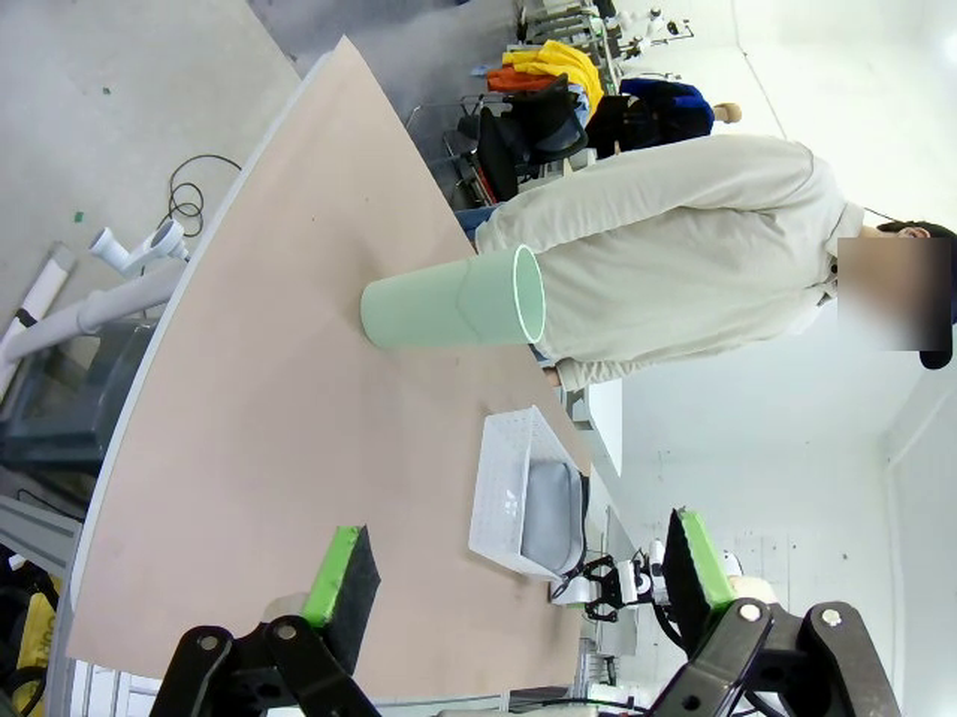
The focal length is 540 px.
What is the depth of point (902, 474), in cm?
251.5
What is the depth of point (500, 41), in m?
3.96
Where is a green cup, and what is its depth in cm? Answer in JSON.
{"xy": [450, 306], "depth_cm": 45.6}
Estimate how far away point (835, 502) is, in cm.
290.0
